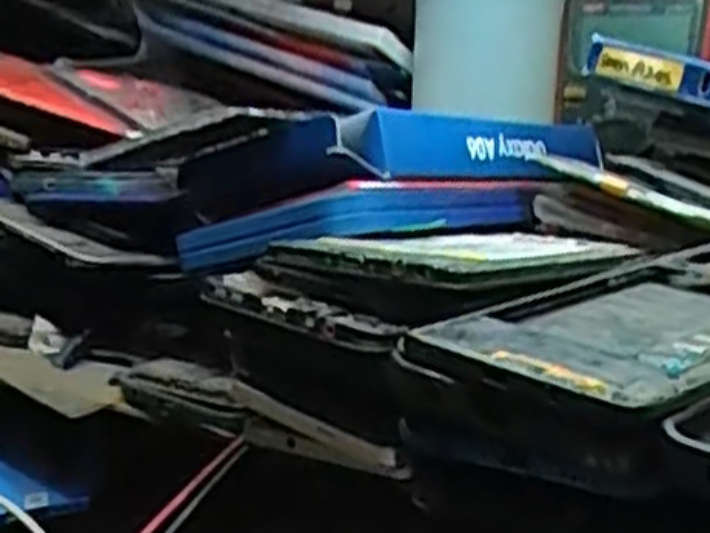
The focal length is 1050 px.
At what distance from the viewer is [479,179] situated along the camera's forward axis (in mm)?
424

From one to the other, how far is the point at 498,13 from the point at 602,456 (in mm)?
361

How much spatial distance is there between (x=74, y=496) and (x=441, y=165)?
21.7 cm

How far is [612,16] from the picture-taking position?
21.69 inches

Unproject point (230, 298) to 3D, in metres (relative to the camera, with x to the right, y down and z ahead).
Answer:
(-0.038, 0.010, 0.320)

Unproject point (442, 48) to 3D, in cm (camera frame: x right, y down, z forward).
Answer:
(4.6, -11.3, 54.9)

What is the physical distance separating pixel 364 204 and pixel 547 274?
72 millimetres

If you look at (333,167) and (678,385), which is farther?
(333,167)

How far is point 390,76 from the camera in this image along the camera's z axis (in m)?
0.606

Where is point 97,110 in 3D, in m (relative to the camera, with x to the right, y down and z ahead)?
(-0.142, -0.086, 0.585)

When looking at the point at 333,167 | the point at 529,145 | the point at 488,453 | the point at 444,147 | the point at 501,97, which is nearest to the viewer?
the point at 488,453

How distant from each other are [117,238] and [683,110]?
0.827ft

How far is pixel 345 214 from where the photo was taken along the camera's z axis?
357 mm

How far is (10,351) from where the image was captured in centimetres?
49.1

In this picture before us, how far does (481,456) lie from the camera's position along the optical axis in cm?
26.5

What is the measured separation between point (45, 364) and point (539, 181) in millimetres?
234

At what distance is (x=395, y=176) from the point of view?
1.247ft

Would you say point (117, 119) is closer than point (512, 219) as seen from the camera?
No

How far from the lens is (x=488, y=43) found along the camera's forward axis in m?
0.564

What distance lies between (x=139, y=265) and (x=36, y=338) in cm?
6.5

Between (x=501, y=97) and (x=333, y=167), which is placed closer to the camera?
(x=333, y=167)

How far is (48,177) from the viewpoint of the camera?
553mm

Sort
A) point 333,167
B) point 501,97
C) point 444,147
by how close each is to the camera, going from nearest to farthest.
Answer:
point 333,167, point 444,147, point 501,97
